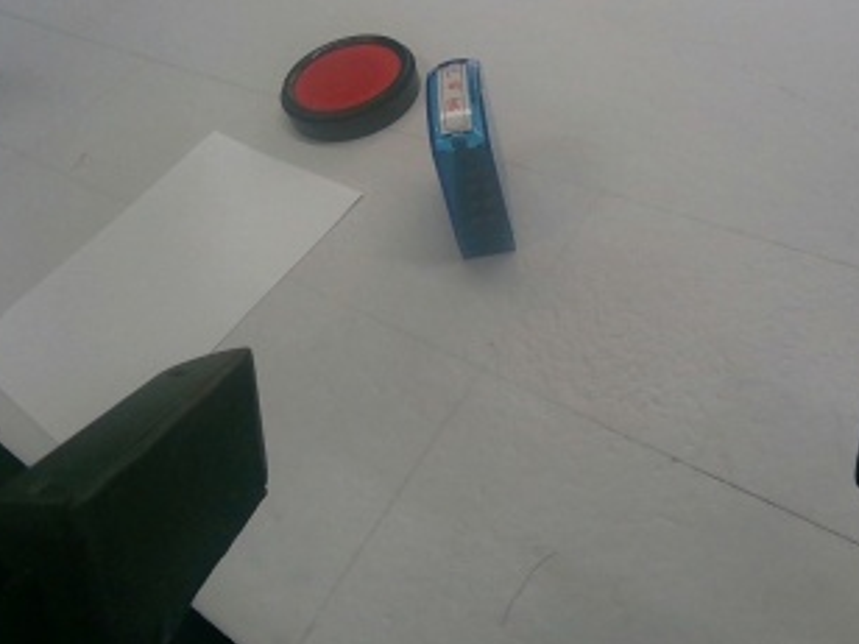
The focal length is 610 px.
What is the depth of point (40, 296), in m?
0.265
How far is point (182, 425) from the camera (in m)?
0.071
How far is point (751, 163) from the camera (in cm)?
24.0
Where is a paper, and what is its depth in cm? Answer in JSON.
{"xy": [149, 296], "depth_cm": 25.4}
